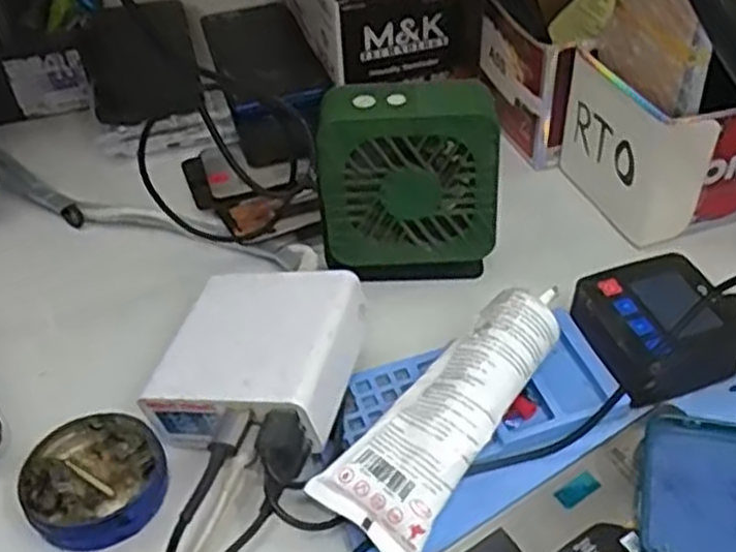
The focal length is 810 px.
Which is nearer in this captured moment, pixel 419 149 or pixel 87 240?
pixel 419 149

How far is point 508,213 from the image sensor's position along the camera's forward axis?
569 mm

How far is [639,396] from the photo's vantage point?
39.1 cm

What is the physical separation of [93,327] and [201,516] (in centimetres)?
16.7

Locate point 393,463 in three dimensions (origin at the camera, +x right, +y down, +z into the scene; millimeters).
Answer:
(11, 80, 346)

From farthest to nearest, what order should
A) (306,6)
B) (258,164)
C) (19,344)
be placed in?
(306,6) > (258,164) > (19,344)

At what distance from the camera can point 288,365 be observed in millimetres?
367

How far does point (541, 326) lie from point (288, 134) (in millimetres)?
257

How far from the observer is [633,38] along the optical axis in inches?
17.70

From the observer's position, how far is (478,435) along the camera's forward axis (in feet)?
1.158

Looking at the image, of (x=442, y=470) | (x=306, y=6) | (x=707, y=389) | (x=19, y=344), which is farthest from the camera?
(x=306, y=6)

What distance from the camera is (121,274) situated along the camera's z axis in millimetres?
491

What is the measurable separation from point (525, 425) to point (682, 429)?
2.90 inches

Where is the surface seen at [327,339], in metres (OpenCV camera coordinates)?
(-0.019, 0.030, 0.379)

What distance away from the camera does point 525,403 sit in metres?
0.391

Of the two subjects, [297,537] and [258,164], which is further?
[258,164]

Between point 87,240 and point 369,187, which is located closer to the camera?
point 369,187

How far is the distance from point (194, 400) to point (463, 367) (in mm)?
123

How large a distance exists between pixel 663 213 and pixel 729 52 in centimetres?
16.4

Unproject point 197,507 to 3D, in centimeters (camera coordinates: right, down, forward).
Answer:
(-7.0, 9.5, 33.9)

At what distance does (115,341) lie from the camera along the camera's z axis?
0.461 m

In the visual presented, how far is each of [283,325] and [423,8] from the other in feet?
0.942

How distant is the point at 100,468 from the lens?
0.384 metres
